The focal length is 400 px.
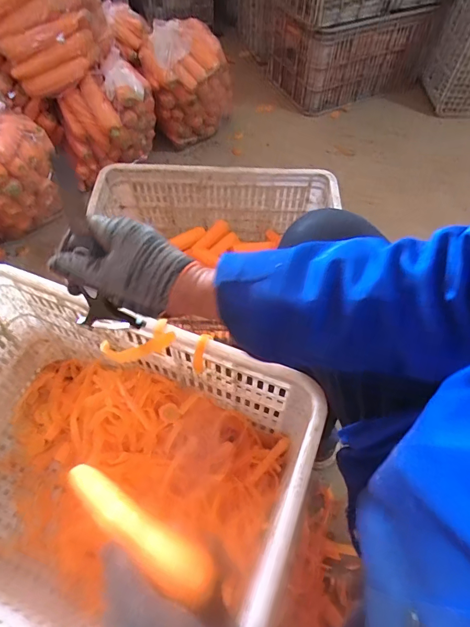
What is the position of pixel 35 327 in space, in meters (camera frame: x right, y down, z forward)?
(-0.412, 0.029, 0.817)

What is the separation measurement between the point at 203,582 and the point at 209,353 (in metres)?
0.339

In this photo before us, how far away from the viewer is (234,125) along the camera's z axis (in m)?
1.429

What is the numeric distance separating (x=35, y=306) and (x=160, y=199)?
41.1 cm

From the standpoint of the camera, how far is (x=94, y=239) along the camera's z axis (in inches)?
14.88

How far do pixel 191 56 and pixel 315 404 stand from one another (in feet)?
3.765

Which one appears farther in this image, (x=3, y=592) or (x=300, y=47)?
(x=300, y=47)

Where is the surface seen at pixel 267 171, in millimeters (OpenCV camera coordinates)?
(72, -317, 886)

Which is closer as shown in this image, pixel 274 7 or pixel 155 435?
pixel 155 435

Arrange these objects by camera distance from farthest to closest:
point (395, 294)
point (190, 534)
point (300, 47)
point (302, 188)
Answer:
point (300, 47), point (302, 188), point (190, 534), point (395, 294)

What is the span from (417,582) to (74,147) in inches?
50.66

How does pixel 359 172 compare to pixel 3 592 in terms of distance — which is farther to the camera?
pixel 359 172

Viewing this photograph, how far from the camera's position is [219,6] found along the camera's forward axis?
217.1cm

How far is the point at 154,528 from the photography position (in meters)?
0.306

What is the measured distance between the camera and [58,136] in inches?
46.42

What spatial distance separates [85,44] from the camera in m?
1.078

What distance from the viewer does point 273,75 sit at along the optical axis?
5.468 feet

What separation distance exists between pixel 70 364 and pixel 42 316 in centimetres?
16.6

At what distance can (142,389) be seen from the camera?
723 mm

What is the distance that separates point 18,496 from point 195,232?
2.225 ft

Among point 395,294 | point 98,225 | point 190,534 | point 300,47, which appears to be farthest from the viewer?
point 300,47

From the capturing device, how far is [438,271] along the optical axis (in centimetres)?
29.7

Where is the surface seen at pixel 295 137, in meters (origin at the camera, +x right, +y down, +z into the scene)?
(0.218, -0.635, 1.428)
